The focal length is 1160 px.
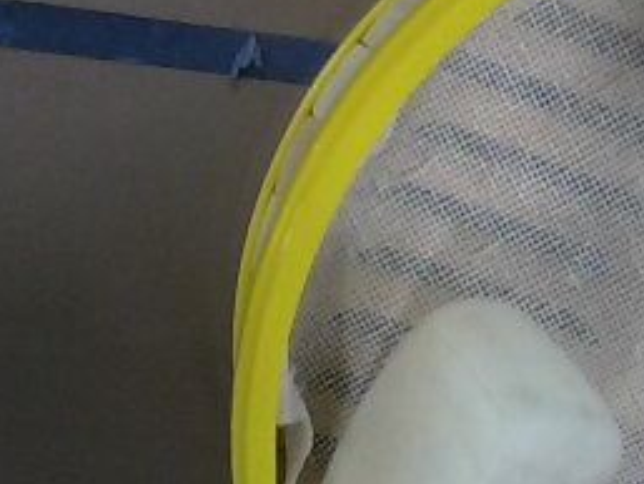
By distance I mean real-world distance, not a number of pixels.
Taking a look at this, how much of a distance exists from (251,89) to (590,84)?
0.071 metres

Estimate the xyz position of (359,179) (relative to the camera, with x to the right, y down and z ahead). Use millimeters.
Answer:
(7, -12, 224)

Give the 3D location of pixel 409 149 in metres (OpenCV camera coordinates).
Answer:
(0.017, -0.018, 0.225)

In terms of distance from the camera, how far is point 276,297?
0.642 feet

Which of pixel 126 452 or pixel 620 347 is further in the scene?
pixel 126 452

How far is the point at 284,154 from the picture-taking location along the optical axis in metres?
0.240

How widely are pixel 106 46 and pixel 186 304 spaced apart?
5.9cm

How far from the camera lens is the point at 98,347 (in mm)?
260

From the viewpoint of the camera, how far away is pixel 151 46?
246 millimetres

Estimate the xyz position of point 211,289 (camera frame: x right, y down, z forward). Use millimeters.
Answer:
(-24, 10, 259)

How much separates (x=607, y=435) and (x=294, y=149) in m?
0.087

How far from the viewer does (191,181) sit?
0.830 ft

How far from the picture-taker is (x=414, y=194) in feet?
0.750

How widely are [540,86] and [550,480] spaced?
0.078 m

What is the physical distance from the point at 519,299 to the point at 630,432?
4.0 centimetres

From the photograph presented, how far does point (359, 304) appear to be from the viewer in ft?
0.764

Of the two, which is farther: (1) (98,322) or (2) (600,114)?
(1) (98,322)

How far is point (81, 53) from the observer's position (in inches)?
9.65

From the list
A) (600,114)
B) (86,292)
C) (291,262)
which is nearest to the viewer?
(291,262)

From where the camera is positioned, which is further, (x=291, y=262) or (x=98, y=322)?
(x=98, y=322)

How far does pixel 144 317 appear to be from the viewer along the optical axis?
25.9 centimetres

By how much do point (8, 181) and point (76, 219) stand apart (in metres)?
0.016

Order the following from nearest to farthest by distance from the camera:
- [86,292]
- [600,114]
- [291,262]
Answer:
1. [291,262]
2. [600,114]
3. [86,292]
